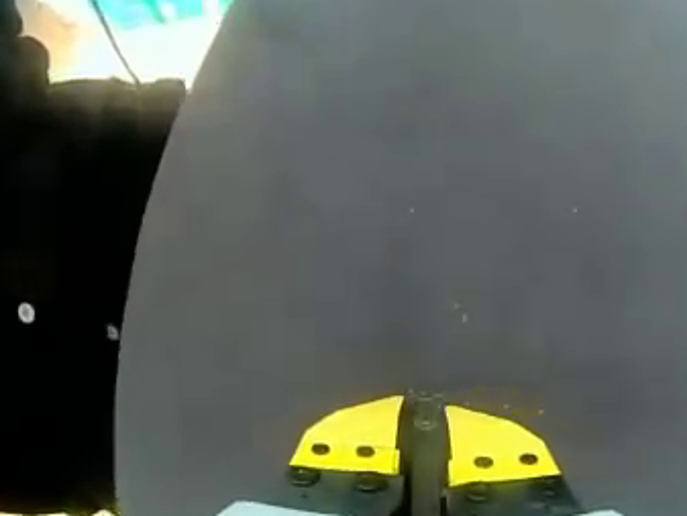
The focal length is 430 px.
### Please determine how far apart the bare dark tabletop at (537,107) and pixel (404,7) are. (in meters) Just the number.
0.081

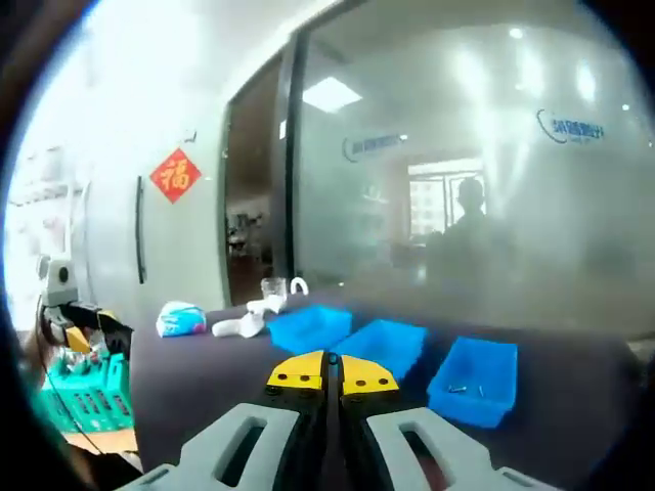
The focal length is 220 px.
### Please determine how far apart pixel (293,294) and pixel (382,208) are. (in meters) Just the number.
0.479

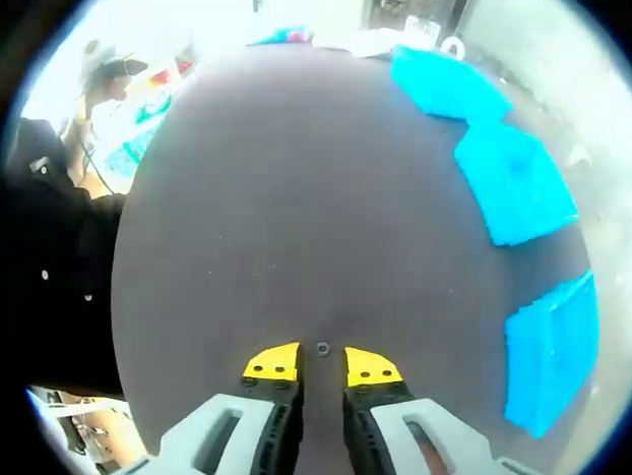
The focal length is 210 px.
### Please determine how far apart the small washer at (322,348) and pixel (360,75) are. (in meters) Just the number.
0.322

